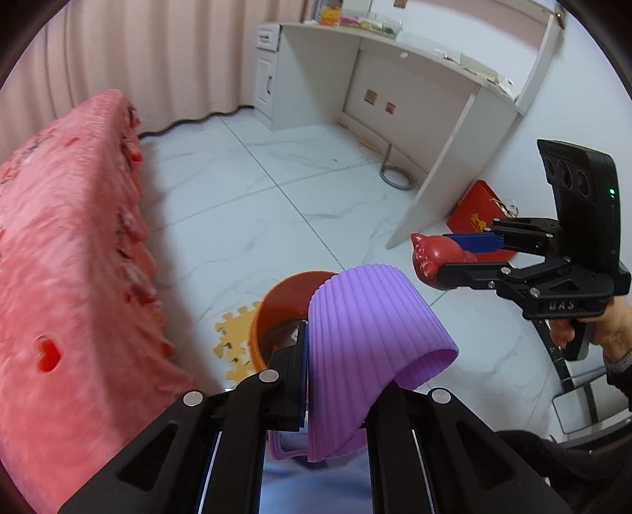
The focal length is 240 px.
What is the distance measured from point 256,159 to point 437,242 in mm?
1187

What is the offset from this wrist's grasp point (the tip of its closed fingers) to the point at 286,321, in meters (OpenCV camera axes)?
(-0.067, 0.089, 0.473)

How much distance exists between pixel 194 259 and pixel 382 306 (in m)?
0.829

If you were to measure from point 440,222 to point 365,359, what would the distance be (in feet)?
4.051

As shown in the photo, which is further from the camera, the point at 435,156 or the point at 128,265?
the point at 435,156

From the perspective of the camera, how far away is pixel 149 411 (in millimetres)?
225

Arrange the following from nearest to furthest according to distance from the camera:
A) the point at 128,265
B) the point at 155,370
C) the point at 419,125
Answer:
the point at 155,370
the point at 128,265
the point at 419,125

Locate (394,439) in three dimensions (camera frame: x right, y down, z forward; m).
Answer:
(0.021, 0.043, 0.049)

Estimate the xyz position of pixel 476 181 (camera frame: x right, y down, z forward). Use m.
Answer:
(0.734, -0.409, 0.861)

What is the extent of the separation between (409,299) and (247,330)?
0.595 metres

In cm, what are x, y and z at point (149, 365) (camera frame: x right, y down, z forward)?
(-27.0, 15.4, 31.0)

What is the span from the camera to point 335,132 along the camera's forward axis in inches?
56.13

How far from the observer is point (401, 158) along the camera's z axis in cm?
126.6

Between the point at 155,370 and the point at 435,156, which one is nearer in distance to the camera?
the point at 155,370

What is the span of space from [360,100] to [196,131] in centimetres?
108.3

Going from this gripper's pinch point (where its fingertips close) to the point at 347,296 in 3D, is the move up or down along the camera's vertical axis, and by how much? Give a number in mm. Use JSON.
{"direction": "up", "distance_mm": 26}

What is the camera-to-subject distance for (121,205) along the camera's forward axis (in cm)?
45.0

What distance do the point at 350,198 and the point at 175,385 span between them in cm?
98.9

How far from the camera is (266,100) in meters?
1.182

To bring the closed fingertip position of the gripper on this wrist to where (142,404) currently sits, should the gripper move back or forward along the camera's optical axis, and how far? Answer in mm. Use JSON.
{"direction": "forward", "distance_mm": 89}

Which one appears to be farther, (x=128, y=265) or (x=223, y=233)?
(x=223, y=233)

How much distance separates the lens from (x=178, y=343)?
624 millimetres

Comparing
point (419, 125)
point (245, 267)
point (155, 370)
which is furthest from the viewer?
point (419, 125)

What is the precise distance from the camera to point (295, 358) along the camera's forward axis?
8.6cm

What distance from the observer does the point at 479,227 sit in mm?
913

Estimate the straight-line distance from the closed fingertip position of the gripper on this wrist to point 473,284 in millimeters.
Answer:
112

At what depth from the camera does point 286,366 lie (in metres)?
0.083
